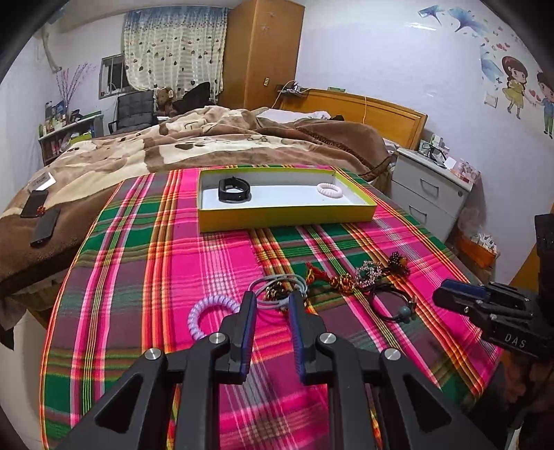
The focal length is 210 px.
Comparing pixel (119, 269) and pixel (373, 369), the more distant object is pixel (119, 269).
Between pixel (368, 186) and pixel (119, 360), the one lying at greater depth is pixel (368, 186).
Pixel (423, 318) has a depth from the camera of 18.8 cm.
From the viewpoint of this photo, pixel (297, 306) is 10.4 cm away.
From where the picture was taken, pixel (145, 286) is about 18.4 cm away.
